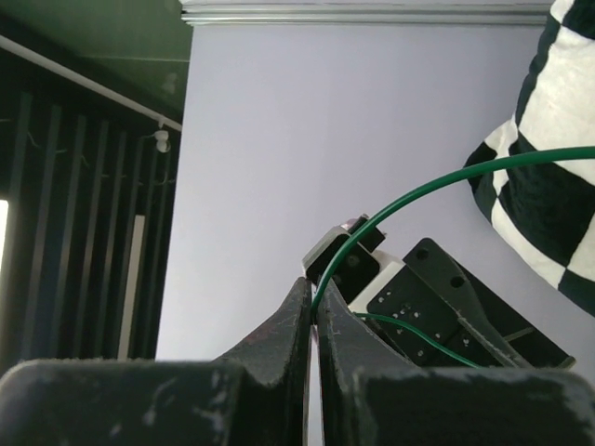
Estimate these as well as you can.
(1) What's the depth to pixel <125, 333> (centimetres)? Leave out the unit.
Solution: 242.7
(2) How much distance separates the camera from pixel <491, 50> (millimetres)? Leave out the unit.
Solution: 769
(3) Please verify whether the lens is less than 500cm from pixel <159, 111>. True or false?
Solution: true
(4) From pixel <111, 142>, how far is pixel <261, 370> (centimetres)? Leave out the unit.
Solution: 247.2
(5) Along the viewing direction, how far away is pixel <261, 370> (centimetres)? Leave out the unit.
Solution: 6.7
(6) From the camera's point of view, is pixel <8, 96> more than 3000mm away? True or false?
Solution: false
